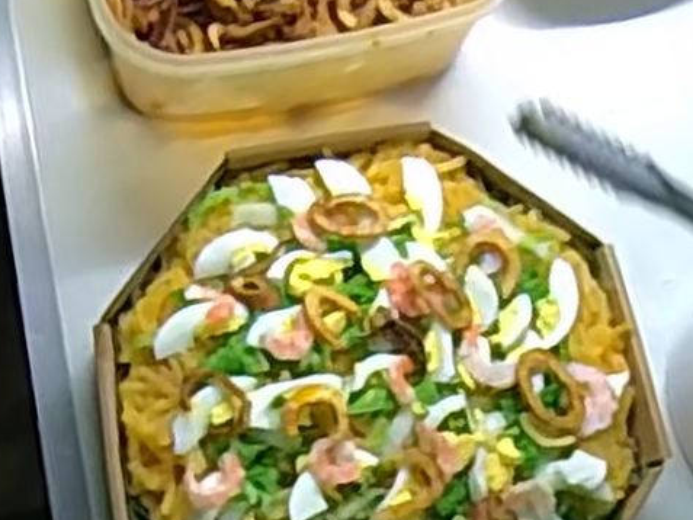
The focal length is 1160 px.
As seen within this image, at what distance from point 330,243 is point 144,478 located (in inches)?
5.48

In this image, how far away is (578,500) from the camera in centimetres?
54.8

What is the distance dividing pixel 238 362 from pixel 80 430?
0.09 meters

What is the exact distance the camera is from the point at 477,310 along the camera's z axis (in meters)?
0.56

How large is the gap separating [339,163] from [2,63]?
19.5 centimetres

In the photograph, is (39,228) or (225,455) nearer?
(225,455)

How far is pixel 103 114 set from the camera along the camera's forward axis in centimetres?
60.0

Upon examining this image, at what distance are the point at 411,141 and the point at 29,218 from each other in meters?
0.20

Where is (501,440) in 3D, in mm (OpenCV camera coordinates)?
(69, 81, 539)

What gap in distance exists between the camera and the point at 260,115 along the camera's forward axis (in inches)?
24.24

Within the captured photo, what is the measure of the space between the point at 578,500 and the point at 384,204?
16.3cm

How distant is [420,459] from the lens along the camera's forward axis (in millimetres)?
531

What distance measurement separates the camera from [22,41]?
60.9cm

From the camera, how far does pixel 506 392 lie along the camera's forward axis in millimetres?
548

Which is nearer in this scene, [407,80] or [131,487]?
[131,487]

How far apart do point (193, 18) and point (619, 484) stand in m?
0.32

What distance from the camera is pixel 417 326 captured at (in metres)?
0.55

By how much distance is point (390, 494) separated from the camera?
52.6cm

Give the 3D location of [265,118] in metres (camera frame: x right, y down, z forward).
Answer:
(-0.044, -0.076, 0.617)

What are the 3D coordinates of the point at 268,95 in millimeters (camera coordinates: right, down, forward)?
(-42, -89, 620)

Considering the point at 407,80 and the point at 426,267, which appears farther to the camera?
the point at 407,80
